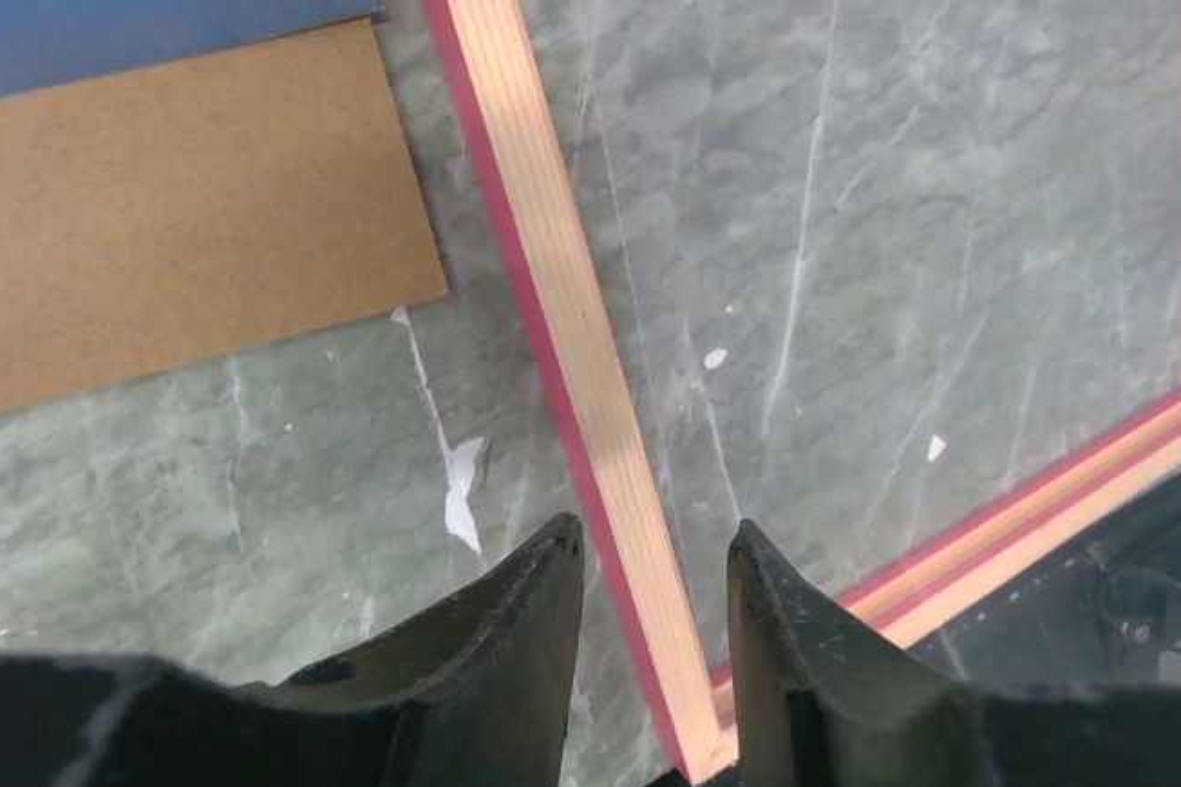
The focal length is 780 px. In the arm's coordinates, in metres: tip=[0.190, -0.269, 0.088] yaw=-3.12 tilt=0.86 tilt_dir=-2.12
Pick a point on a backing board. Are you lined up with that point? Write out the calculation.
Backing board: pixel (156, 219)
Going straight down, the gripper lands at: (515, 454)
Gap right in the image ≈ -0.078 m
Gap up in the image ≈ 0.058 m
Image right, in the arm's axes = (cos(yaw), sin(yaw)) = (cos(-3.12), sin(-3.12)) = (-1.000, -0.022)
Image up, in the arm's axes = (-sin(yaw), cos(yaw)) = (0.022, -1.000)
Move = gap right × image right + gap up × image up = -0.078 × (-1.000, -0.022) + 0.058 × (0.022, -1.000) = (0.079, -0.056) m
Target = tip + move = (0.190, -0.269) + (0.079, -0.056) = (0.269, -0.325) m
Distance to move = √(0.079² + (-0.056)²) = 0.097 m
Lined up (within 0.02 m)? 0.097 ≥ 0.02, so no
